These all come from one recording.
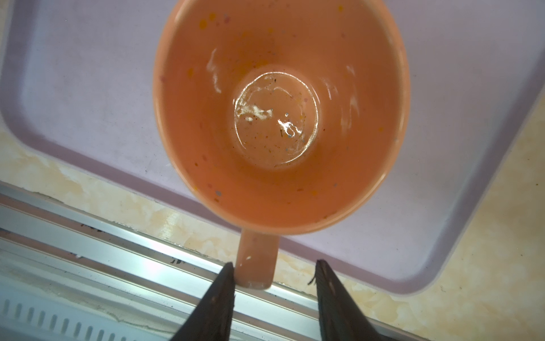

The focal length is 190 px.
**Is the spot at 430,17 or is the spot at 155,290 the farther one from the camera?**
spot at 155,290

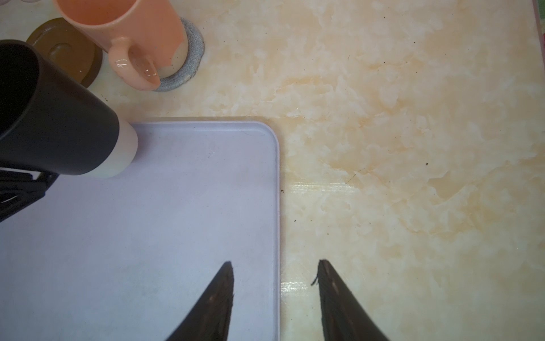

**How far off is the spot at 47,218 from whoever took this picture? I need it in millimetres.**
250

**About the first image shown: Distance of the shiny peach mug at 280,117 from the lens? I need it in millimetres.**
141

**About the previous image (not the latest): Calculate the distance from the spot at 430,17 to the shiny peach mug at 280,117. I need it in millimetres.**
140

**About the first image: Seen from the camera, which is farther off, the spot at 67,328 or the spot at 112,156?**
spot at 67,328

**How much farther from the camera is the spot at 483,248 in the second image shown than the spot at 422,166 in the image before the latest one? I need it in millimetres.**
58

